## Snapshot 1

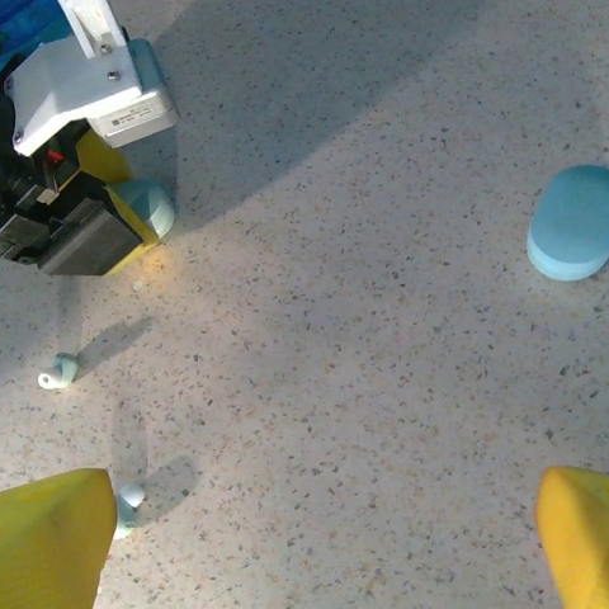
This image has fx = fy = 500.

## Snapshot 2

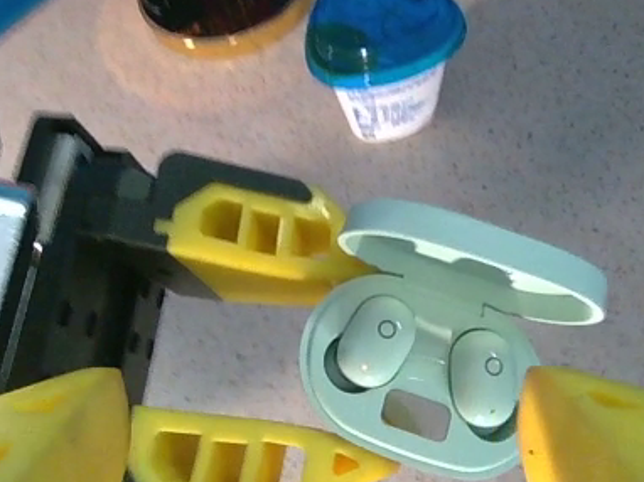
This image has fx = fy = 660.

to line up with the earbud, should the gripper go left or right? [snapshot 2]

right

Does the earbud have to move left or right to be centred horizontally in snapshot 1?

right

